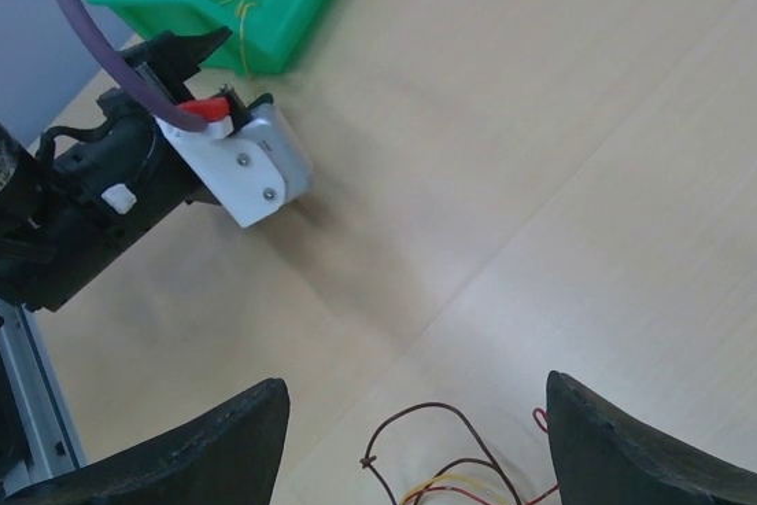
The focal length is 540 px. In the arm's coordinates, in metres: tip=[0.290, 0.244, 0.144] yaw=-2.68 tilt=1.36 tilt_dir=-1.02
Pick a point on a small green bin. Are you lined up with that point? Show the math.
Small green bin: at (281, 11)
Spot straight below the gripper: (521, 467)
Offset right in the picture ~ -0.138 m
Offset up in the picture ~ 0.327 m
Picture right, in the arm's axes = (cos(yaw), sin(yaw)) = (cos(-2.68), sin(-2.68)) = (-0.895, -0.445)
Picture up, in the arm's axes = (-sin(yaw), cos(yaw)) = (0.445, -0.895)
Move = offset right * picture right + offset up * picture up = -0.138 * (-0.895, -0.445) + 0.327 * (0.445, -0.895) = (0.269, -0.231) m
Target = tip + move = (0.290, 0.244) + (0.269, -0.231) = (0.559, 0.013) m
Length of the move = sqrt(0.269**2 + (-0.231)**2) = 0.355 m
Lined up (within 0.02 m)? 0.355 >= 0.02, so no
